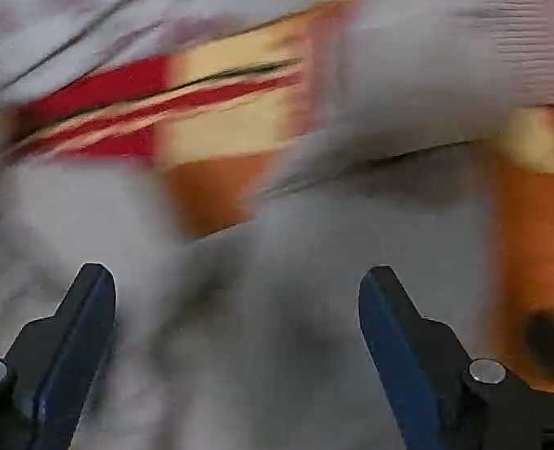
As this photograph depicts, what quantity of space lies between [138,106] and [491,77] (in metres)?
0.220

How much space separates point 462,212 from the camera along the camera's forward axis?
7.18 inches

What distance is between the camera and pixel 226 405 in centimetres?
16.2

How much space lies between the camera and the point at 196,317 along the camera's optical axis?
0.181 meters

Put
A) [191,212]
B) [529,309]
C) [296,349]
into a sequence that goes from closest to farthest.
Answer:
[296,349] < [529,309] < [191,212]

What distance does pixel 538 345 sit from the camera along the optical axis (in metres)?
0.179

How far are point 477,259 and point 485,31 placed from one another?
9.3 cm

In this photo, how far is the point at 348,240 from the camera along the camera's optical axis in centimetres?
18.2

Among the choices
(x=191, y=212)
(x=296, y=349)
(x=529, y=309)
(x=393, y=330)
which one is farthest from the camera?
(x=191, y=212)

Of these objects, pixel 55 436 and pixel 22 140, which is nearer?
pixel 55 436

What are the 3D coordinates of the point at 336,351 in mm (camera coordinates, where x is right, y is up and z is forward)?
(20, -43, 166)

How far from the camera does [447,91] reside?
7.14 inches

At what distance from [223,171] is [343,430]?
0.153 m

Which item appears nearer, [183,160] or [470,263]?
[470,263]

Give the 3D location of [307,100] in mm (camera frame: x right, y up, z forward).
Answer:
(17, 67, 264)

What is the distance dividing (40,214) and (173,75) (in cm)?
13.5

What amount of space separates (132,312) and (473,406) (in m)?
0.131

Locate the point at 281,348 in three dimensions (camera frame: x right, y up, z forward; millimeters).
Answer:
(2, -42, 169)

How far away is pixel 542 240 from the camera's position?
20.2 cm

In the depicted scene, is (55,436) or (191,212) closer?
(55,436)

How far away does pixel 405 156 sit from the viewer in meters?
0.193

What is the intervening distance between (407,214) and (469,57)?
0.222ft

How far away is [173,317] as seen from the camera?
177 mm
